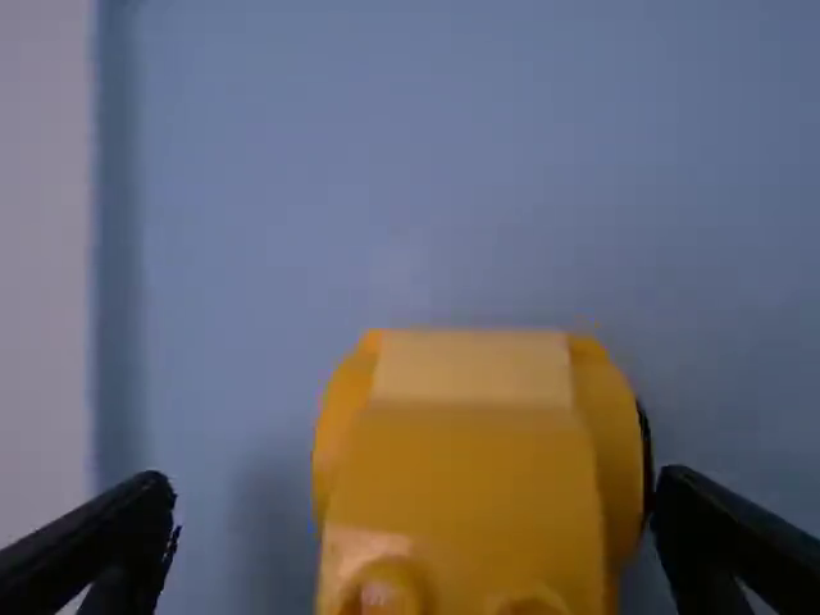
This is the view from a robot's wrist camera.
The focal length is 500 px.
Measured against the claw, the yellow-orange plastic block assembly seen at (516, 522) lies right.
